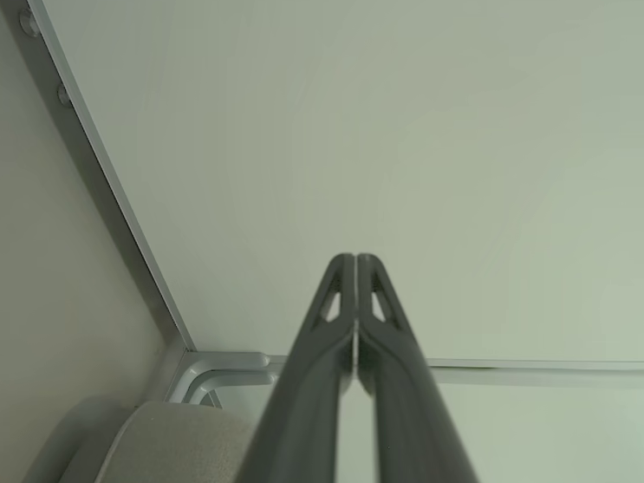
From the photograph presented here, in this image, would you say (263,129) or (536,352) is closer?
(263,129)

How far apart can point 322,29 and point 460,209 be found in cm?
31.4

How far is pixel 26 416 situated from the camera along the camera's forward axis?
59.2 centimetres

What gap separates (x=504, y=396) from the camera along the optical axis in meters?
0.881

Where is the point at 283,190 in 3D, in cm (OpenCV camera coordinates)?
(-5.6, -7.8, 64.4)

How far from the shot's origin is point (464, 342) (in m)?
0.808

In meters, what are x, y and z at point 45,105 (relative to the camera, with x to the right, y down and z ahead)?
(-0.407, -0.201, 0.632)

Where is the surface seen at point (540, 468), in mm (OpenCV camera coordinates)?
(564, 586, 1042)

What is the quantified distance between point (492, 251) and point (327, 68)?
0.376 m

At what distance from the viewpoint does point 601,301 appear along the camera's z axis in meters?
0.688

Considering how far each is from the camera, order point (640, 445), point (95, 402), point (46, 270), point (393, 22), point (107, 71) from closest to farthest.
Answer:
point (393, 22), point (107, 71), point (46, 270), point (95, 402), point (640, 445)

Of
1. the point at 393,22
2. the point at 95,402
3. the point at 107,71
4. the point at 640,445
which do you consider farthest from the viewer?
the point at 640,445

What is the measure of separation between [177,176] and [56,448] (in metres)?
0.454

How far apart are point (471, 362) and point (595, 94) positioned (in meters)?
0.555

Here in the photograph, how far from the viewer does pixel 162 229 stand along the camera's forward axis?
28.54 inches

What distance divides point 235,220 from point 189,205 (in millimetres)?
76

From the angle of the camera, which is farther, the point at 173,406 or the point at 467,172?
the point at 173,406

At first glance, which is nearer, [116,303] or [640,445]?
[116,303]

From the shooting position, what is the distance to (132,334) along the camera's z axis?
839mm

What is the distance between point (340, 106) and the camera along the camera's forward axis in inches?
21.65

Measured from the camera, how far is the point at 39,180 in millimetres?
622

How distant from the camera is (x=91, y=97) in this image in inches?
23.27

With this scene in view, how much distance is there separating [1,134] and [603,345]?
102.3 cm
